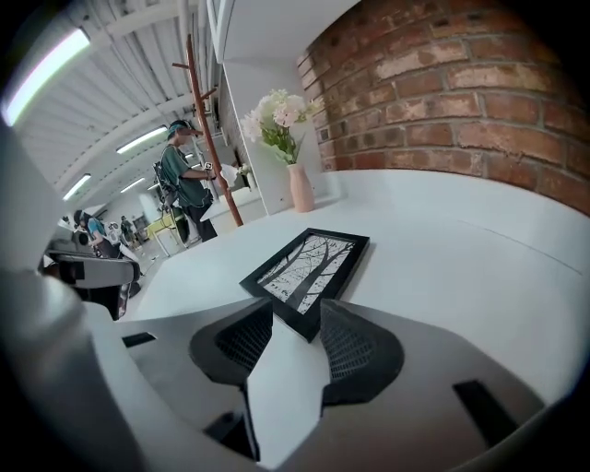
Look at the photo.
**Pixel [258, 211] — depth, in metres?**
0.963m

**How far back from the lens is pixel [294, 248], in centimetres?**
21.7cm

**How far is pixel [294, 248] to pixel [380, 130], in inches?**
14.9in

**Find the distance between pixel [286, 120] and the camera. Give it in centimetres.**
20.6cm

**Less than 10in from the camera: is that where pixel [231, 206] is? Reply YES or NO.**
NO

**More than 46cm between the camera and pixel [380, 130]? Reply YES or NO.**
NO

